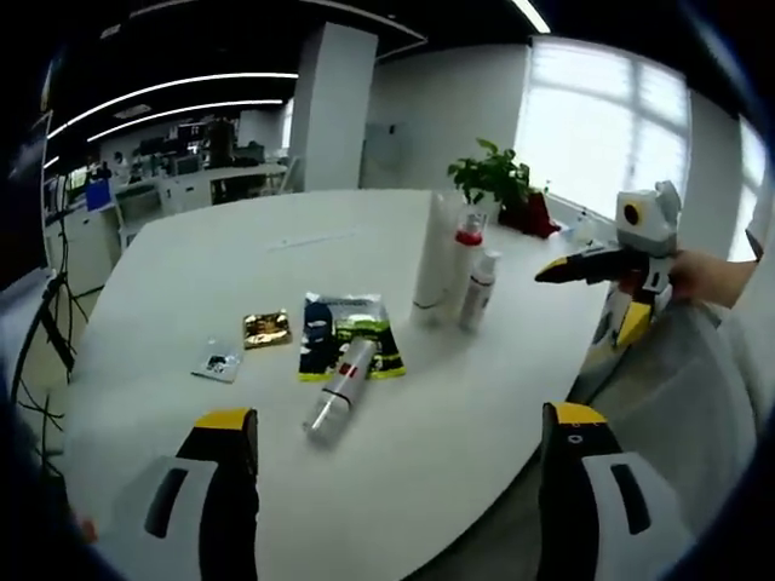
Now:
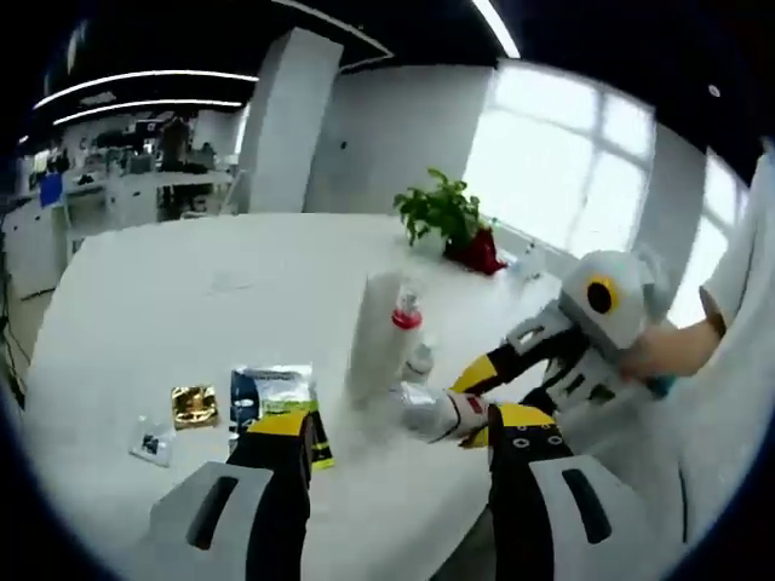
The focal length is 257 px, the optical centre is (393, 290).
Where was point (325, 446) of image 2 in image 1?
[396, 357]
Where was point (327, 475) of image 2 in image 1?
[399, 381]
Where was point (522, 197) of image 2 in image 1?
[571, 170]
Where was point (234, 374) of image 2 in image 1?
[307, 302]
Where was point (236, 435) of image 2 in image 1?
[308, 350]
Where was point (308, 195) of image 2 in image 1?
[362, 179]
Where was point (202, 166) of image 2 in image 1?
[253, 159]
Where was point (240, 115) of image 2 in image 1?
[284, 111]
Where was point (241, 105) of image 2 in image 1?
[283, 102]
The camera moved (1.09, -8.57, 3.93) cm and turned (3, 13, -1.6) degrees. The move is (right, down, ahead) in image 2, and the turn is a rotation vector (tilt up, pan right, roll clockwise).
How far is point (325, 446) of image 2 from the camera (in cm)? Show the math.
In image 1: (396, 357)
Lens distortion: too large to triangulate
Depth by eye ~ 25.1 cm
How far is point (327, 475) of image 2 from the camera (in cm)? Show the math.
In image 1: (399, 381)
Lens distortion: too large to triangulate
Depth by eye ~ 22.0 cm
